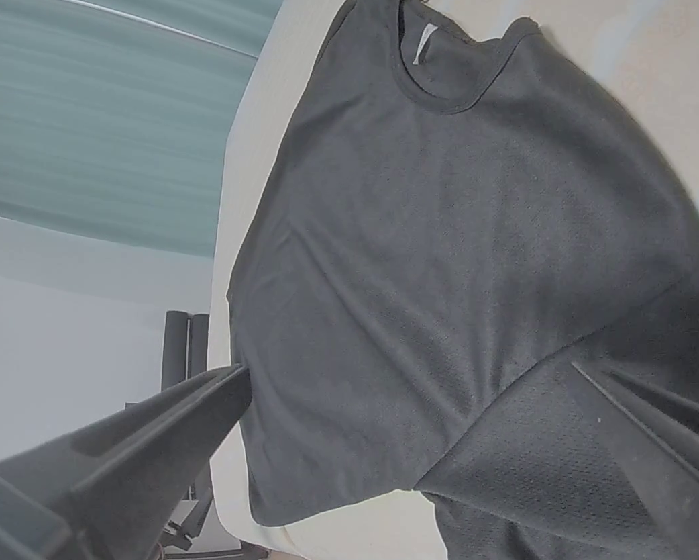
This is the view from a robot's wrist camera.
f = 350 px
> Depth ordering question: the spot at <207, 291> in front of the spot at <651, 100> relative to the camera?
no
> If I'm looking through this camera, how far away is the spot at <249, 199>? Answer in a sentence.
The spot at <249, 199> has a depth from the camera of 2.4 feet.
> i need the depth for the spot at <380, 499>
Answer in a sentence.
The z-distance from the camera to the spot at <380, 499> is 0.7 feet.
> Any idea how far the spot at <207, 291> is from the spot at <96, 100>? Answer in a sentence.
The Euclidean distance from the spot at <207, 291> to the spot at <96, 100> measures 5.0 feet.
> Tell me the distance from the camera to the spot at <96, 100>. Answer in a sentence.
In this image, the depth of the spot at <96, 100> is roughly 4.8 feet.
